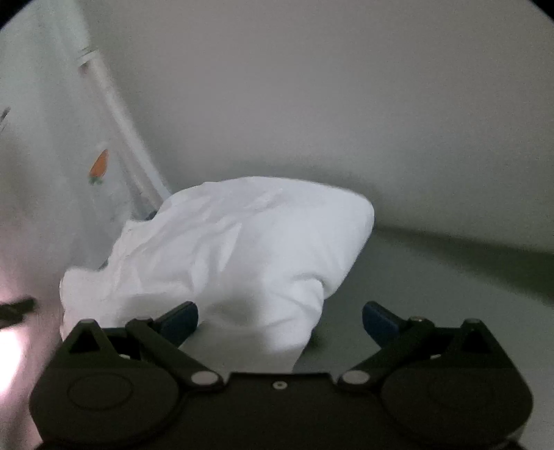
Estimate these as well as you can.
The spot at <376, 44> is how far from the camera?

~179mm

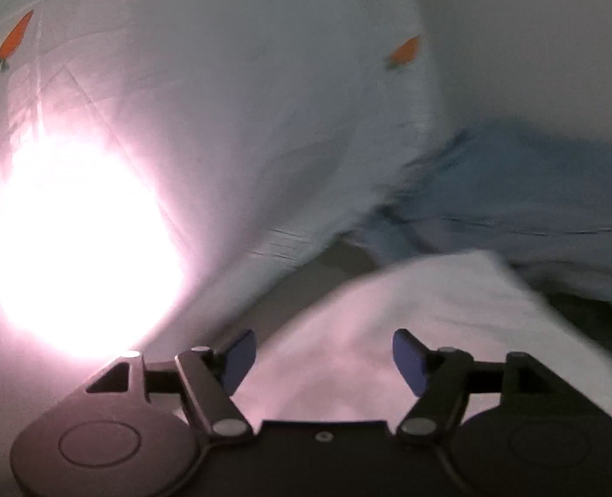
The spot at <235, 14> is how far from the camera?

~275mm

